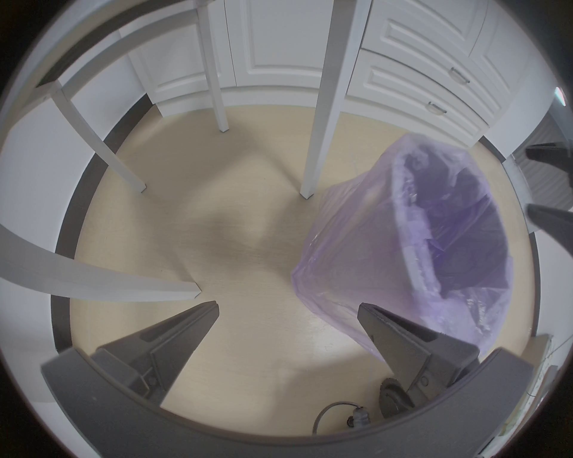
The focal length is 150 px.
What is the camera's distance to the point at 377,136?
1.560 feet

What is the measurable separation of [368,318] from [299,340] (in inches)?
9.67

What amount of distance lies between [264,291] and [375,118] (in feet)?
2.51

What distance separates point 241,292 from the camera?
289 millimetres

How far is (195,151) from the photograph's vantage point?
415 millimetres

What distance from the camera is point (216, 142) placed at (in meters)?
0.43

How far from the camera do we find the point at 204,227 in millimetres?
333

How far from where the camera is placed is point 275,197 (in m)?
0.36

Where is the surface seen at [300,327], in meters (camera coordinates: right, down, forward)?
(0.029, 0.191, 0.270)

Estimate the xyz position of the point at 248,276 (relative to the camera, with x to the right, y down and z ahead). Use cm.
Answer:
(-7.7, 9.5, 30.1)

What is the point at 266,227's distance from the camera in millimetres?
338

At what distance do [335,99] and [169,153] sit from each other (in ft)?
1.75

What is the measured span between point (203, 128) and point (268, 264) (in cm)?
53.0

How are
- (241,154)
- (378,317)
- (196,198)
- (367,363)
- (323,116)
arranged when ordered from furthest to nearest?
1. (241,154)
2. (196,198)
3. (367,363)
4. (323,116)
5. (378,317)

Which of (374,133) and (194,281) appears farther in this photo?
(374,133)

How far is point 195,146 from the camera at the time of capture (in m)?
0.42

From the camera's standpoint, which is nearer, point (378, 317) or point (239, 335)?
point (378, 317)

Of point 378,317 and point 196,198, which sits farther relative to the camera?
point 196,198

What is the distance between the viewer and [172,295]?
186 mm

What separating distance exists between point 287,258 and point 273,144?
0.34m

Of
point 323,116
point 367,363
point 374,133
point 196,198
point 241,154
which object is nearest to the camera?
point 323,116

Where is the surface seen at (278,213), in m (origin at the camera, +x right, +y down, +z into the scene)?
(-0.018, -0.036, 0.351)

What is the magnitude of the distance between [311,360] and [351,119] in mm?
769
